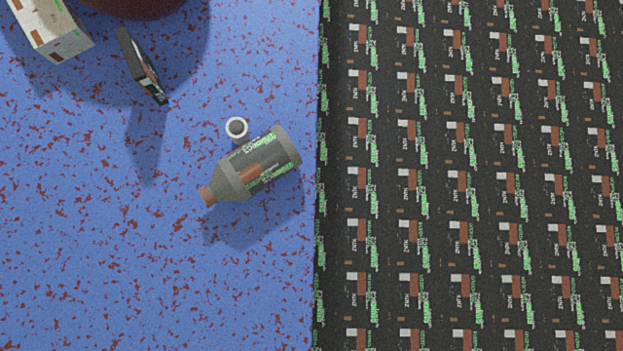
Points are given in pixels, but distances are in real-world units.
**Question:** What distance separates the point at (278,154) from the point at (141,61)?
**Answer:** approx. 0.222 metres

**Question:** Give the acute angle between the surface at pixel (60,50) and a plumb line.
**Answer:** approx. 0°

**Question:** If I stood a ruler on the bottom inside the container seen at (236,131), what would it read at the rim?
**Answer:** approx. 0.051 metres

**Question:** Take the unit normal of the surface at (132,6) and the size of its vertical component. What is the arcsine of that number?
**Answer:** approx. 6°

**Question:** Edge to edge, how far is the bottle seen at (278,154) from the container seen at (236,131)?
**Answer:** approx. 0.007 metres

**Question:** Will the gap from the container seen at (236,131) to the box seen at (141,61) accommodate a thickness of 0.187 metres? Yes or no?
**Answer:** no

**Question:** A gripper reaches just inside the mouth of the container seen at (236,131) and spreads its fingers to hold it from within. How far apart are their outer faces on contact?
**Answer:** approx. 0.023 metres

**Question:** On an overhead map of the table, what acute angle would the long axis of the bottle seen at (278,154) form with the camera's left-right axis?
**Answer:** approx. 34°

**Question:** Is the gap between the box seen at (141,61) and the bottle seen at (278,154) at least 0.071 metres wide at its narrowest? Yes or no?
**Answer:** yes

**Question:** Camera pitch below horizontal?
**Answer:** approx. 81°

